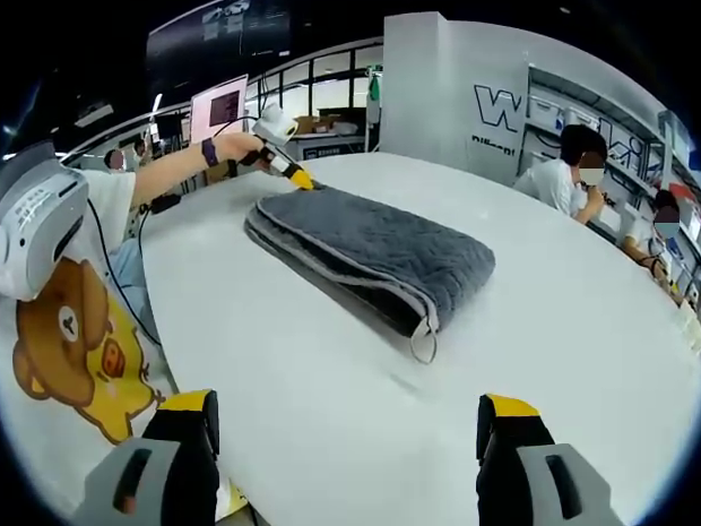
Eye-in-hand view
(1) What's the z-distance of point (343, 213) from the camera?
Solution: About 33.9 centimeters
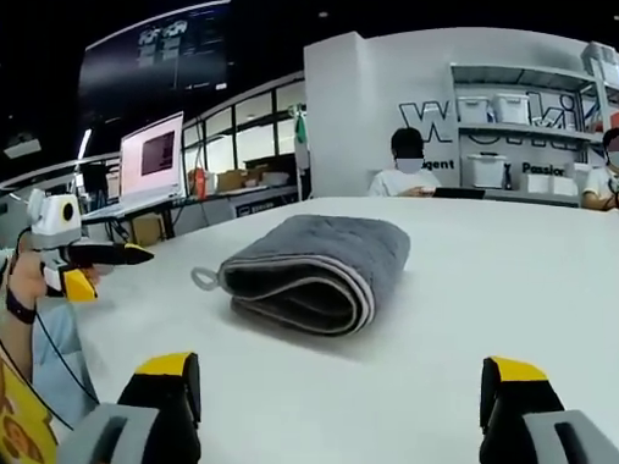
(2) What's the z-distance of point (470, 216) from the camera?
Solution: About 61.4 centimeters
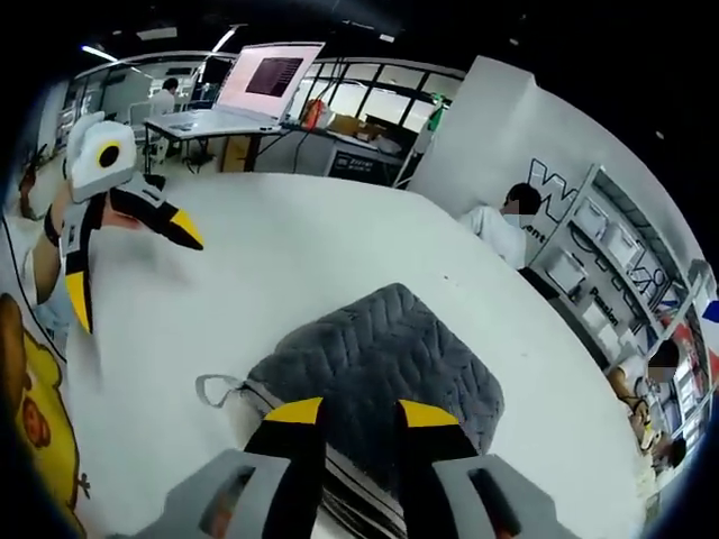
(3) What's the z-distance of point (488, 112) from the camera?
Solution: About 169.3 centimeters
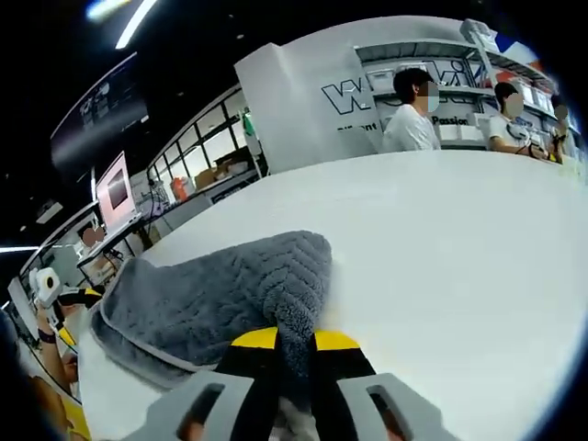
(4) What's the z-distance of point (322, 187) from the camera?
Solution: About 51.2 centimeters
